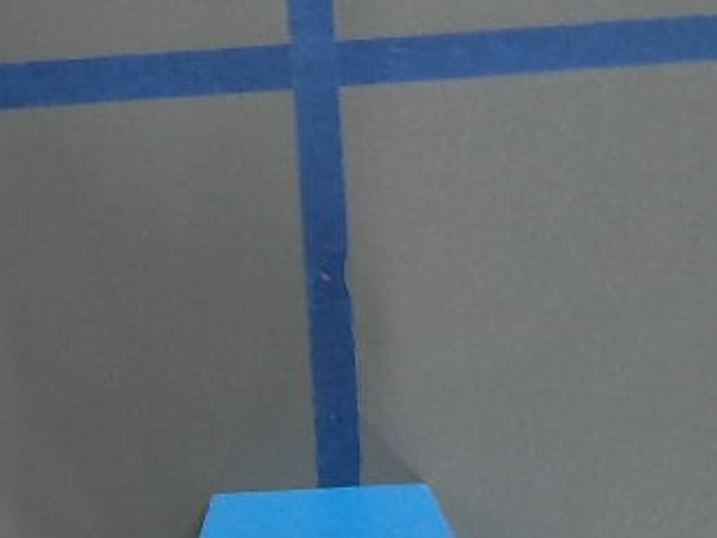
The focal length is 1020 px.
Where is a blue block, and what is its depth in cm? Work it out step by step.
Location: (409, 521)
Edge pixels: (202, 537), (449, 527)
Size in pixels = √((449 - 202)² + (537 - 527)²) = 247 px
True size ≈ 4.7 cm
Distance from the camera = focal length × true size / size in pixels = 1020 × 4.7 / 247 = 19.4 cm
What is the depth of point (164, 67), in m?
0.224
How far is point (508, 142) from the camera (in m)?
0.223
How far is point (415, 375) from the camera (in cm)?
22.4
